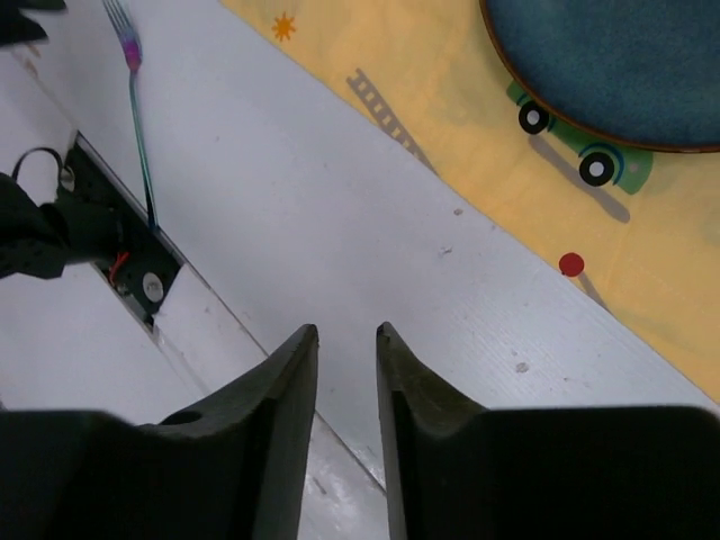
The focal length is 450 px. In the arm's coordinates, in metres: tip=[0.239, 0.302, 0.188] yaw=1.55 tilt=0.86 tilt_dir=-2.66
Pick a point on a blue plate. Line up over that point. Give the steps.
Blue plate: pixel (626, 70)
Spot straight below the gripper: (478, 270)
Gap right in the image ≈ 0.077 m
Gap up in the image ≈ 0.107 m
Image right, in the arm's axes = (cos(yaw), sin(yaw)) = (cos(1.55), sin(1.55)) = (0.021, 1.000)
Image up, in the arm's axes = (-sin(yaw), cos(yaw)) = (-1.000, 0.021)
Move = gap right · image right + gap up · image up = 0.077 · (0.021, 1.000) + 0.107 · (-1.000, 0.021) = (-0.105, 0.079) m
Target = tip + move = (0.239, 0.302) + (-0.105, 0.079) = (0.134, 0.381) m
Length of the move = √((-0.105)² + 0.079²) = 0.131 m
Lined up before moving (within 0.02 m)? 0.131 ≥ 0.02, so no
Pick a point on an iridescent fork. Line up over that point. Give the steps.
Iridescent fork: pixel (126, 33)
Spot straight below the gripper: (478, 270)
Gap right in the image ≈ -0.326 m
Gap up in the image ≈ 0.203 m
Image right, in the arm's axes = (cos(yaw), sin(yaw)) = (cos(1.55), sin(1.55)) = (0.021, 1.000)
Image up, in the arm's axes = (-sin(yaw), cos(yaw)) = (-1.000, 0.021)
Move = gap right · image right + gap up · image up = -0.326 · (0.021, 1.000) + 0.203 · (-1.000, 0.021) = (-0.210, -0.322) m
Target = tip + move = (0.239, 0.302) + (-0.210, -0.322) = (0.029, -0.020) m
Length of the move = √((-0.210)² + (-0.322)²) = 0.384 m
Lined up before moving (within 0.02 m)? 0.384 ≥ 0.02, so no
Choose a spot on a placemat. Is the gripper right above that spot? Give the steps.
Placemat: pixel (416, 64)
Spot straight below the gripper: (478, 270)
Gap right in the image ≈ -0.040 m
Gap up in the image ≈ 0.130 m
Image right, in the arm's axes = (cos(yaw), sin(yaw)) = (cos(1.55), sin(1.55)) = (0.021, 1.000)
Image up, in the arm's axes = (-sin(yaw), cos(yaw)) = (-1.000, 0.021)
Move = gap right · image right + gap up · image up = -0.040 · (0.021, 1.000) + 0.130 · (-1.000, 0.021) = (-0.131, -0.037) m
Target = tip + move = (0.239, 0.302) + (-0.131, -0.037) = (0.108, 0.265) m
Length of the move = √((-0.131)² + (-0.037)²) = 0.136 m
Lined up (within 0.02 m)? 0.136 ≥ 0.02, so no
